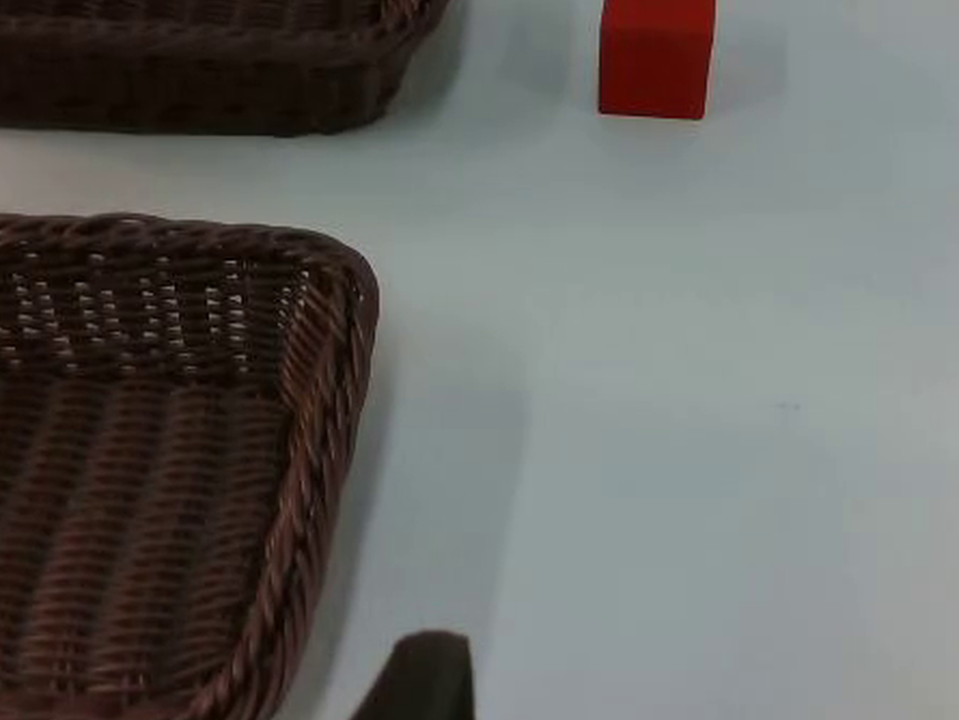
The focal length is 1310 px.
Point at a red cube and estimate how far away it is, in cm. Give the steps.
Location: (658, 35)
Endpoints: (599, 36), (713, 42)
Span in pixels = √((713 - 599)² + (42 - 36)²) = 114 px
Actual span ≈ 4.9 cm
Depth = focal length × actual span / span in pixels = 1310 × 4.9 / 114 = 56.3 cm
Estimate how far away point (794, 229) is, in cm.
55.0
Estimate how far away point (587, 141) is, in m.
0.589
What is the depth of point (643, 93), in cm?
59.0
